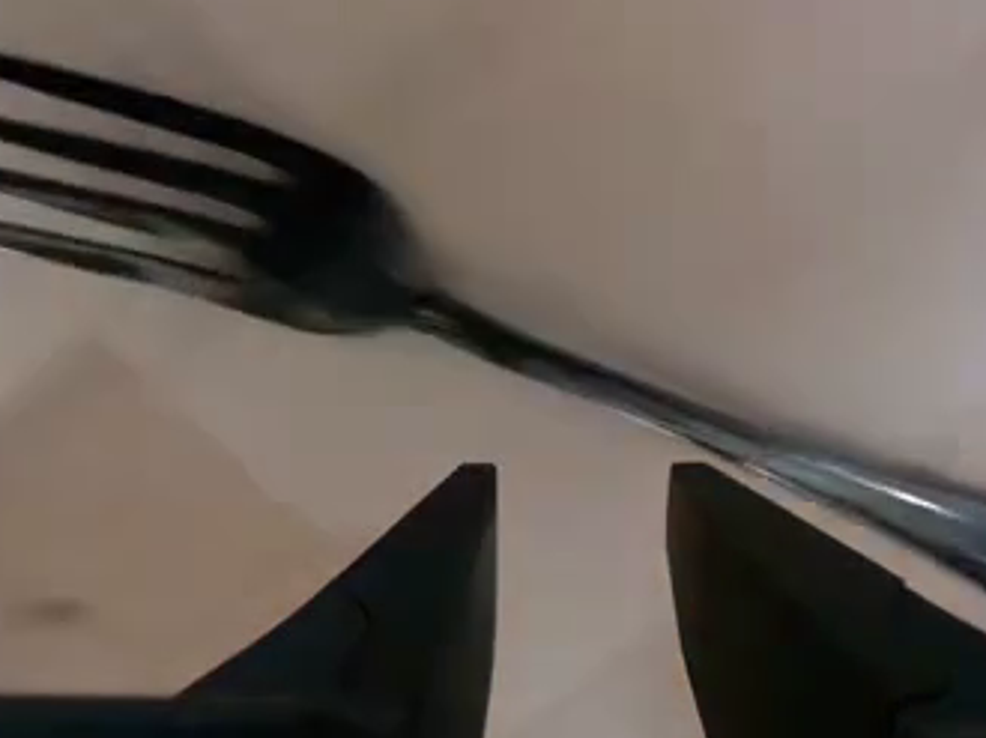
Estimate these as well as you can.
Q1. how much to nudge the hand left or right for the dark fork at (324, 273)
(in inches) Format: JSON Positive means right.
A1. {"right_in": -1.3}

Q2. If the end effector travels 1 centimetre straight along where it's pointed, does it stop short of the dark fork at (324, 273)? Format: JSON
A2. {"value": true}

